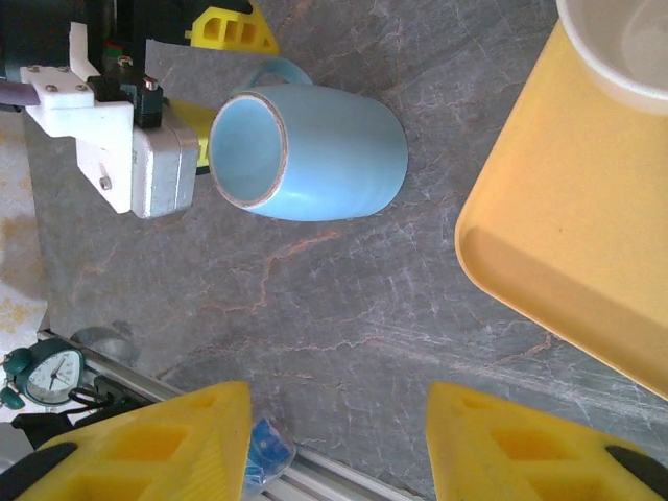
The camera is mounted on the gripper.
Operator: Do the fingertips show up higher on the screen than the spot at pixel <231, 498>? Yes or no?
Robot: Yes
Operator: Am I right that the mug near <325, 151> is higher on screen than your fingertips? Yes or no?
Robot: Yes
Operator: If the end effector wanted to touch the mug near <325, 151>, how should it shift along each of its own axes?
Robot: 0.7 centimetres to the left, then 2.6 centimetres up, then 13.7 centimetres forward
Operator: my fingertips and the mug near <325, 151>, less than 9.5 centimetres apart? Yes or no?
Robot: No
